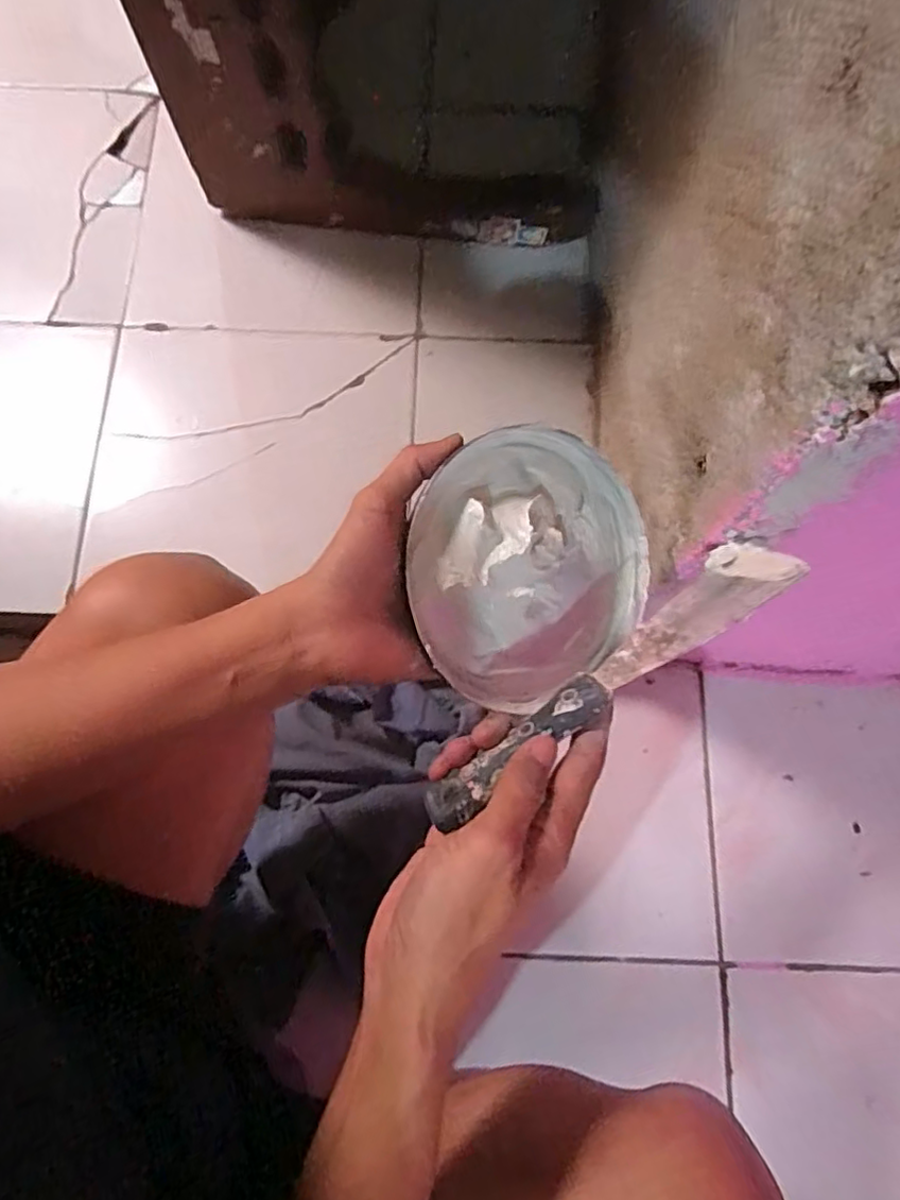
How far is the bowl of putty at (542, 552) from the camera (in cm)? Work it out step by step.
Edges: (522, 425), (522, 715)
True span parallel to the image plane: about 16.1 cm
Span in the image = 715 - 425 = 290 px
Focal length: about 660 px
Distance = focal length * true span / span in the image = 660 * 16.1 / 290 = 36.6 cm
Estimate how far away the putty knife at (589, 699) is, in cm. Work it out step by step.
Edges: (427, 811), (778, 552)
True span parallel to the image plane: about 20.3 cm
Span in the image = sqrt((778 - 427)^2 + (811 - 552)^2) = 436 px
Distance = focal length * true span / span in the image = 660 * 20.3 / 436 = 30.7 cm
